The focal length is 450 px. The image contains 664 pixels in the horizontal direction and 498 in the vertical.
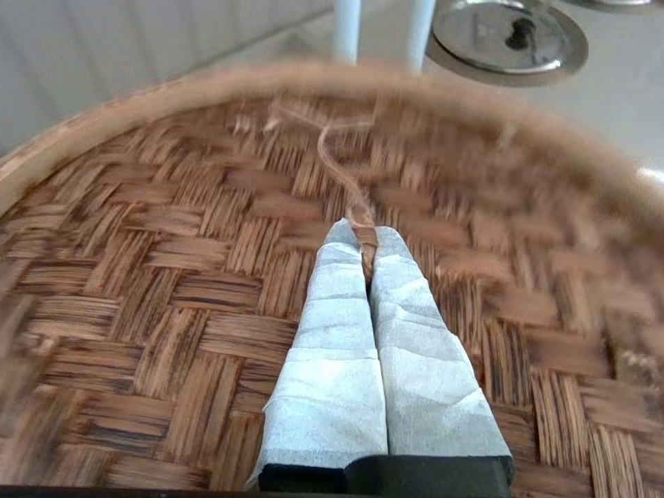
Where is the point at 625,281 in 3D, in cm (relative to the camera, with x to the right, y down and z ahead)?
(10.3, 1.1, 15.9)

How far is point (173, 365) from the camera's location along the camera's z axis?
124 mm

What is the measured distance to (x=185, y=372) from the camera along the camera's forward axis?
0.123 meters

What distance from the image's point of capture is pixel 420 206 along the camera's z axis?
175mm

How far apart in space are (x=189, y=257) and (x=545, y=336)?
0.118m

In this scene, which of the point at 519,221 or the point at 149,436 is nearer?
the point at 149,436

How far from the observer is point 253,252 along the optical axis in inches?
5.85

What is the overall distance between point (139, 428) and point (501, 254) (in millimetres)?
128

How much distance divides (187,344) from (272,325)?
0.025 metres

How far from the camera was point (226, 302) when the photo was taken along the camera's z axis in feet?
0.446

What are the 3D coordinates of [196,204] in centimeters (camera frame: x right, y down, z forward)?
(-5.0, -1.6, 16.5)

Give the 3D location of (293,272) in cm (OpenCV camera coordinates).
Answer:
(-1.2, 0.7, 14.4)

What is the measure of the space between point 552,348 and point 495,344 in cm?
1.9

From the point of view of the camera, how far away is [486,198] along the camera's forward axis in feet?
0.590

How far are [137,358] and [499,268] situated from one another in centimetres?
12.0

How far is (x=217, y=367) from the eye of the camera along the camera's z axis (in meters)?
0.125

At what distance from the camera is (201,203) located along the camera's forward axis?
0.166 m

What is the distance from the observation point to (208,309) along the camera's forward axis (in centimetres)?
13.4
